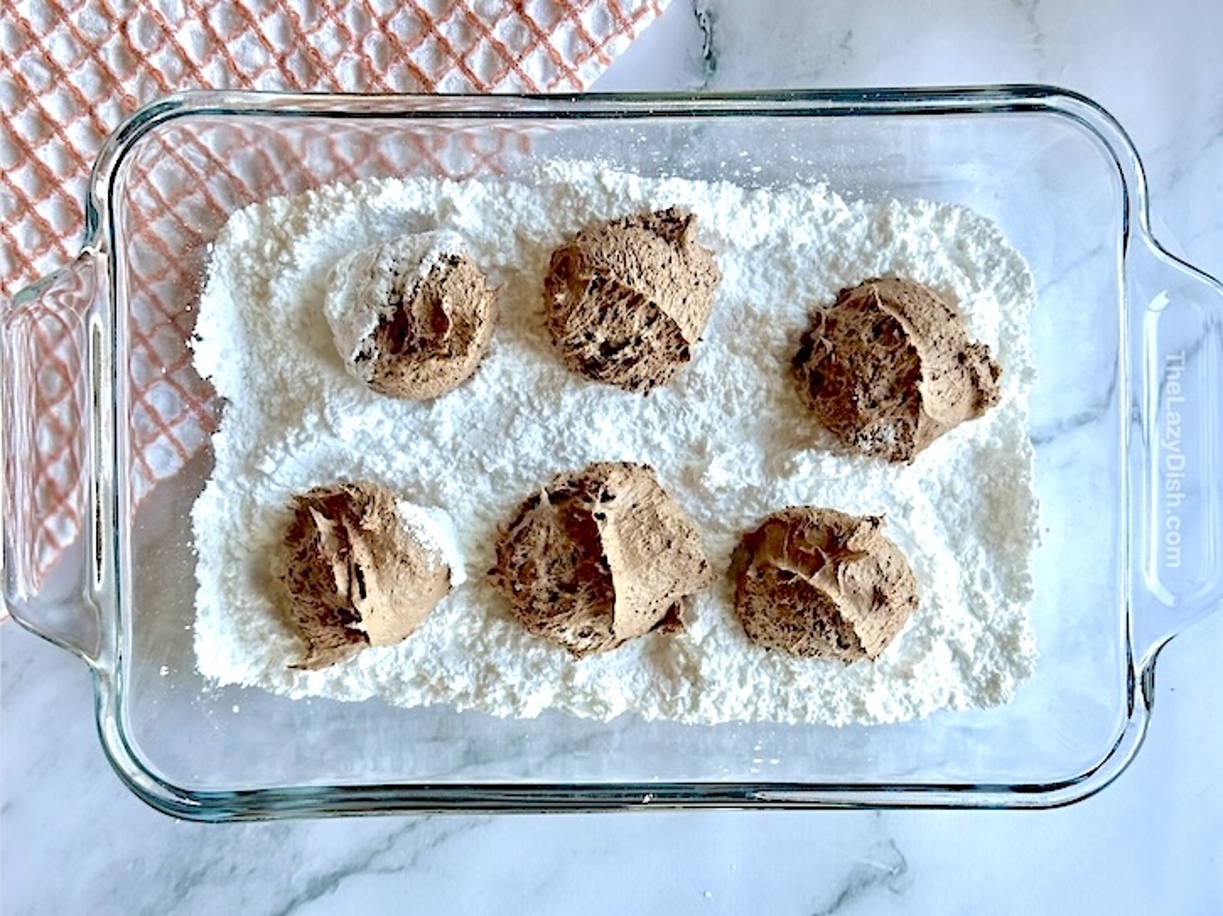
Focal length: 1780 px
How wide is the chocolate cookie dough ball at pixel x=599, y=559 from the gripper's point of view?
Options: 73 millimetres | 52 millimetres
52 millimetres
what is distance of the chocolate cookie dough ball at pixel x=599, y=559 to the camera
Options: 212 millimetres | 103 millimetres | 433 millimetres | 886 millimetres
433 millimetres
